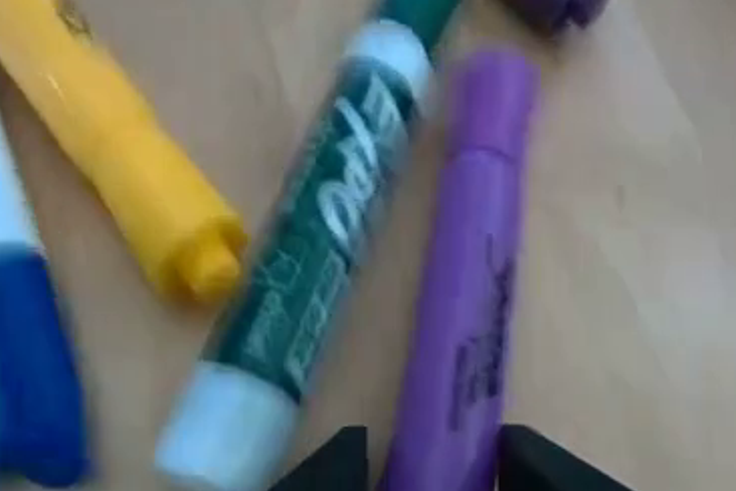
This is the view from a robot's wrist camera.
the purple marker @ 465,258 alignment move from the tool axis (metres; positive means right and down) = [+0.01, -0.03]
